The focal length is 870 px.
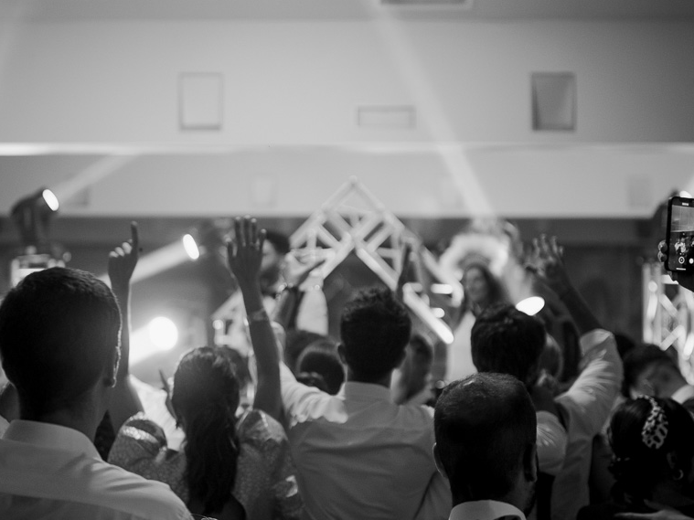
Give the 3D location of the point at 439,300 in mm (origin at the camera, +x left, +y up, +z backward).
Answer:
(-429, -188, -4100)

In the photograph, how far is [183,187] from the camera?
5.97 m

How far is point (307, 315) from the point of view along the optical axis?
430cm

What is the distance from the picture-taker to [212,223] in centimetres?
379

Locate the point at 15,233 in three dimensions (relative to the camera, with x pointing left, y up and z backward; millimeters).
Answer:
(2397, 192, -6156)

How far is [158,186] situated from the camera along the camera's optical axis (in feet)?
19.6

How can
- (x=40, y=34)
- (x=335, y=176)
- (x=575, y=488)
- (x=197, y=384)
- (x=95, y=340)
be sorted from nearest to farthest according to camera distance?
1. (x=95, y=340)
2. (x=197, y=384)
3. (x=575, y=488)
4. (x=40, y=34)
5. (x=335, y=176)

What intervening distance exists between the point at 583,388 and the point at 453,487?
1035 mm

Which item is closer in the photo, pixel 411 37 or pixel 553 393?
pixel 553 393

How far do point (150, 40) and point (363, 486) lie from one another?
273cm

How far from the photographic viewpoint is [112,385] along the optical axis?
3.85ft

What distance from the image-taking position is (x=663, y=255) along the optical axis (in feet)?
5.33

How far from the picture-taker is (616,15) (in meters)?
4.04

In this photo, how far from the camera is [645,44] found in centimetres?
408

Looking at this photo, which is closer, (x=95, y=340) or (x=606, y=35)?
(x=95, y=340)

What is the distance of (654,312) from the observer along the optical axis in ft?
20.2

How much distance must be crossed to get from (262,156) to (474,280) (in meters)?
2.68

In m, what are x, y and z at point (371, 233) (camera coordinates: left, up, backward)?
(-0.16, 0.17, -5.61)

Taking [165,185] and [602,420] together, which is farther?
[165,185]

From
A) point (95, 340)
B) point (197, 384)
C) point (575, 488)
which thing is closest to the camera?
point (95, 340)

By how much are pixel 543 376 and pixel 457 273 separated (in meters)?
3.21

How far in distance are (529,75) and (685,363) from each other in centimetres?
266

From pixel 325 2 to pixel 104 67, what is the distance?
3.53 ft
